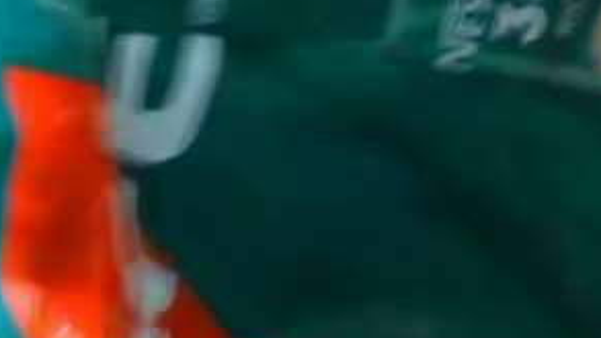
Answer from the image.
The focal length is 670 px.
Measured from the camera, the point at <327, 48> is 0.127 m away.
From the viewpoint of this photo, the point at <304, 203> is 0.127 m away.
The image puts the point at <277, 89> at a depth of 0.127 m.
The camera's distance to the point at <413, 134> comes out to 0.128 m.
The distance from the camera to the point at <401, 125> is 0.128 m.
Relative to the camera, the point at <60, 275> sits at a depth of 0.125 m.
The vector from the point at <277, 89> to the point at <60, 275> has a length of 0.054 m.
